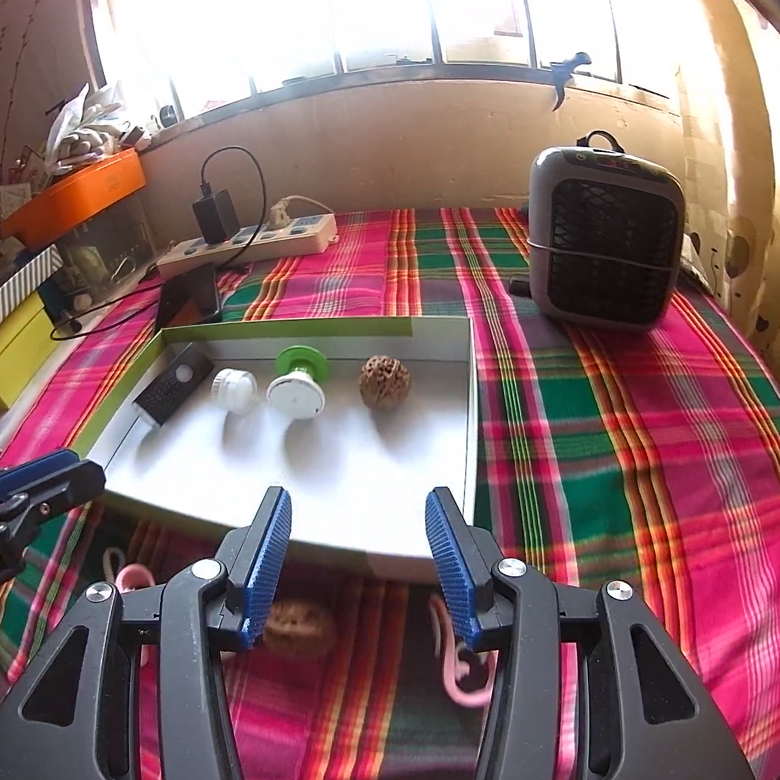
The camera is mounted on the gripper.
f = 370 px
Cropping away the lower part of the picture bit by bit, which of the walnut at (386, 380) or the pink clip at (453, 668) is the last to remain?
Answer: The walnut.
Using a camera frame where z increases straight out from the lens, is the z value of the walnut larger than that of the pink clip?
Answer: Yes.
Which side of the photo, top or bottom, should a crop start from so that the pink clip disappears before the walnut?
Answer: Bottom.
